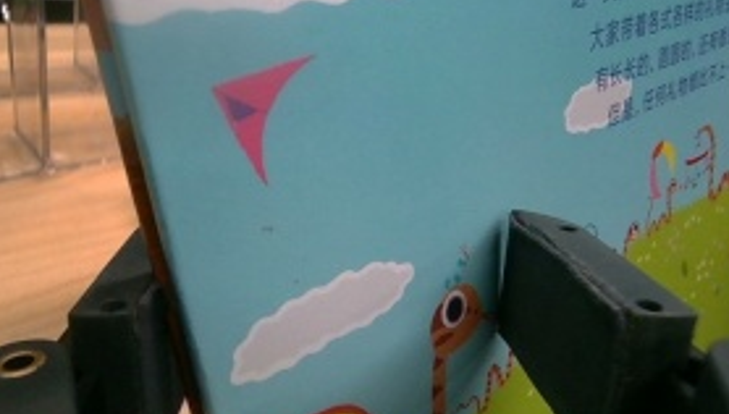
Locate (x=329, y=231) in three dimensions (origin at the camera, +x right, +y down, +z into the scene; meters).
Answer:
(-0.005, 0.003, 0.078)

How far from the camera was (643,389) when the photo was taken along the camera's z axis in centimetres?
7.2

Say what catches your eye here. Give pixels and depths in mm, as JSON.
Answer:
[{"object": "book", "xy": [399, 142], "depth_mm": 82}]

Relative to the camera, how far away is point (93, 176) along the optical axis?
1.056 feet

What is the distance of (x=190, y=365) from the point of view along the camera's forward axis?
0.07 metres

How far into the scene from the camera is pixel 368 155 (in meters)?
0.08

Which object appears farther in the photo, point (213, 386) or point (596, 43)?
point (596, 43)

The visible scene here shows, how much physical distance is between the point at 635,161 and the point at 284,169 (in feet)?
0.32

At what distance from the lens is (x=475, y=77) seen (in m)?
0.09

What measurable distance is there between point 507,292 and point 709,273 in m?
0.13

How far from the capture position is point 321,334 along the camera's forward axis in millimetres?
81

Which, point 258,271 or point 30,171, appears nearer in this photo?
point 258,271

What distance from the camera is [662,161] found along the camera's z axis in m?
0.15

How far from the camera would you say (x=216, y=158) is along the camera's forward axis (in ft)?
0.21

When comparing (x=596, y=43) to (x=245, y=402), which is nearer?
(x=245, y=402)

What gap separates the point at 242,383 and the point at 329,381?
0.01 metres

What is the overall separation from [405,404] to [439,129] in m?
0.04

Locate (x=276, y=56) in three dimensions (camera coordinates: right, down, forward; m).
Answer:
(-0.010, -0.018, 0.066)
